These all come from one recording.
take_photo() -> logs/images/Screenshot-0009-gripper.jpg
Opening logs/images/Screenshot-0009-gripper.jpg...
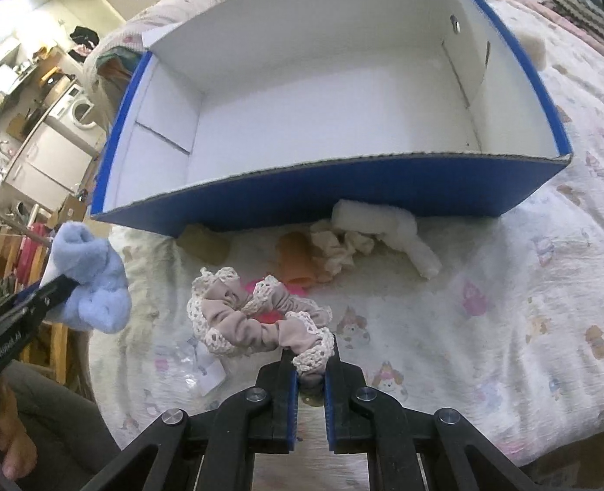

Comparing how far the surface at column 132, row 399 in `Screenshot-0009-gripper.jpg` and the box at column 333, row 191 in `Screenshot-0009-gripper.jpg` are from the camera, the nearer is the box at column 333, row 191 in `Screenshot-0009-gripper.jpg`.
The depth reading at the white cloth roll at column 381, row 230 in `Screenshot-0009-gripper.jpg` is 7 inches.
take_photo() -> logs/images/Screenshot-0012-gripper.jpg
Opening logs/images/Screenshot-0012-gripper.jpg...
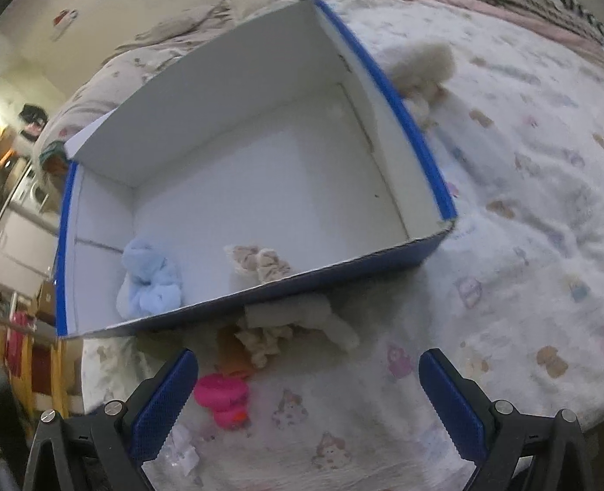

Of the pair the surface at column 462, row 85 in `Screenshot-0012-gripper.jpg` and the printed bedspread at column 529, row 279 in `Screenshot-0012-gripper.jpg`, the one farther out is the surface at column 462, row 85 in `Screenshot-0012-gripper.jpg`.
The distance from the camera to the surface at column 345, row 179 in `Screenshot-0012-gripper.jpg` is 9 inches.
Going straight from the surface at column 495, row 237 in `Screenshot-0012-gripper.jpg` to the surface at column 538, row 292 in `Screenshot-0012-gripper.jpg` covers 2 inches.
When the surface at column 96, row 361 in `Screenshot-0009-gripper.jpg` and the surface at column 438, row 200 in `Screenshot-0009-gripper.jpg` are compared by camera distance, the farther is the surface at column 96, row 361 in `Screenshot-0009-gripper.jpg`.
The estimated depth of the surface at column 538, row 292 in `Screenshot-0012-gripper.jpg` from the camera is 6 inches.
